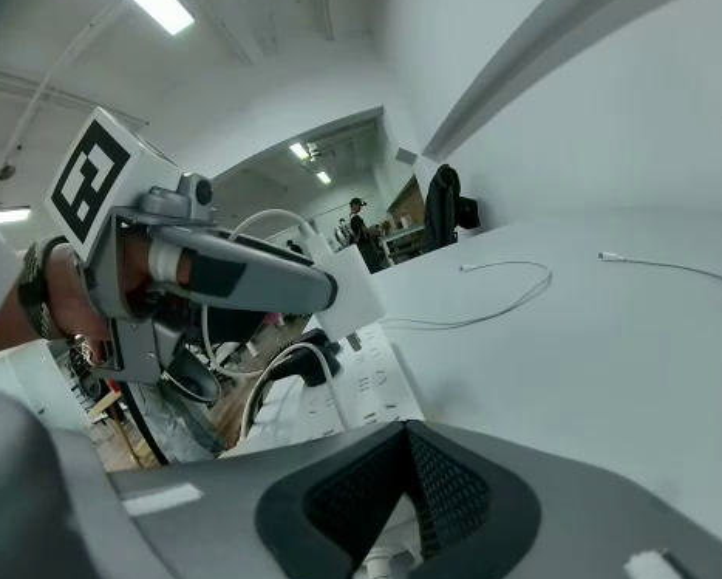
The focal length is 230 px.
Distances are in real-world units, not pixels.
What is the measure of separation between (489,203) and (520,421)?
1.830 m

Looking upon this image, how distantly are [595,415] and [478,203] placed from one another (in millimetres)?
1995

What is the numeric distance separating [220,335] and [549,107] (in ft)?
4.337

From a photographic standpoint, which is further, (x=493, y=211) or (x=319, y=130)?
(x=319, y=130)

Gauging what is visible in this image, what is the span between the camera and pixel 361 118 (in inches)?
94.24

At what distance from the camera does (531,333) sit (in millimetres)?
169

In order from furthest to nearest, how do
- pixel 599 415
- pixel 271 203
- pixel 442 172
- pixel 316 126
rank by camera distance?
pixel 271 203 → pixel 316 126 → pixel 442 172 → pixel 599 415

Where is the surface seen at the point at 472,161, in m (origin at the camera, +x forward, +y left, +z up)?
(1.560, -0.818, 1.020)

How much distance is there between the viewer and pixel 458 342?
21.2 cm

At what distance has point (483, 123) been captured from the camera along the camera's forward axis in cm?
121.9

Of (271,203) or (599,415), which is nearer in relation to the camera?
(599,415)

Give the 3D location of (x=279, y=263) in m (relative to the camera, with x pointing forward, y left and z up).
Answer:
(0.129, 0.045, 0.014)

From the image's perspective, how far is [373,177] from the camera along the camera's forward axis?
4.858 m

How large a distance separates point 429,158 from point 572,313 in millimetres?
2575

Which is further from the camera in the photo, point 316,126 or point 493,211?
point 316,126

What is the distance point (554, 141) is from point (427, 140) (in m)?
1.384

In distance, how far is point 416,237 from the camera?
4292mm

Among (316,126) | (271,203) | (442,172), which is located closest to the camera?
(442,172)

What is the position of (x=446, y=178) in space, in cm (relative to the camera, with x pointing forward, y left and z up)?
(147.8, -56.4, 78.8)

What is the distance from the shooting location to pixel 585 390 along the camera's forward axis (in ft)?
0.302

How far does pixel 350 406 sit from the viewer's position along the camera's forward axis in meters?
0.156

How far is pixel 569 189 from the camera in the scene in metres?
0.738

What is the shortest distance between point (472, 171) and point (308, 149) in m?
3.534
